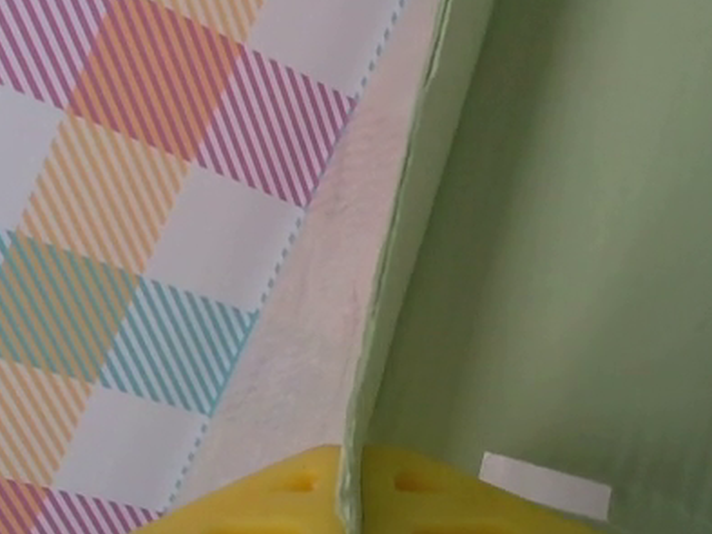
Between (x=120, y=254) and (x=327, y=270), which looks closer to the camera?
(x=327, y=270)

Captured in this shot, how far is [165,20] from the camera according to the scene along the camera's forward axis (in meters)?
0.451

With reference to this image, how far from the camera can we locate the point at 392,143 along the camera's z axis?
401 mm

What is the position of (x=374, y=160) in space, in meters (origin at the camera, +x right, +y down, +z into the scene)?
(0.011, -0.063, 0.414)

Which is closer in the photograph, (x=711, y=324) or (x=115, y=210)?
(x=711, y=324)

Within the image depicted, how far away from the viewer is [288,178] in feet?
1.673

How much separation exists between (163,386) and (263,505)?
478 millimetres

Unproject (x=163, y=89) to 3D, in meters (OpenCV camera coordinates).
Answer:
(-0.127, -0.118, 0.464)

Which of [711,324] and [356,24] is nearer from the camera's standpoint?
[711,324]

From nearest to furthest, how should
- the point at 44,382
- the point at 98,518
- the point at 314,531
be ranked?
the point at 314,531
the point at 44,382
the point at 98,518

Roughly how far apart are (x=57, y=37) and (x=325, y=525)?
0.440 meters

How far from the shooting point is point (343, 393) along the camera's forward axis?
0.354 m

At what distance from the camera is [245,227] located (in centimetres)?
51.1

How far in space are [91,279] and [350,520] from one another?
0.457 metres

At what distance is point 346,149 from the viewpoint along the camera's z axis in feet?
1.501

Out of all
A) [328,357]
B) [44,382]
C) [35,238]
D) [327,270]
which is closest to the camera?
[328,357]

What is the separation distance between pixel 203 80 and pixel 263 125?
5.1 cm

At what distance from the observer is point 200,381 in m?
0.538

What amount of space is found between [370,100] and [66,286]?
0.795ft

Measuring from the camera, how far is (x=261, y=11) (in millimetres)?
467

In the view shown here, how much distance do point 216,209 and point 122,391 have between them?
0.151 meters

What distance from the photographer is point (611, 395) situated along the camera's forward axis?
3.50 inches

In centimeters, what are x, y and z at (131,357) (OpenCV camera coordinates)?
(-16.2, 6.5, 51.6)
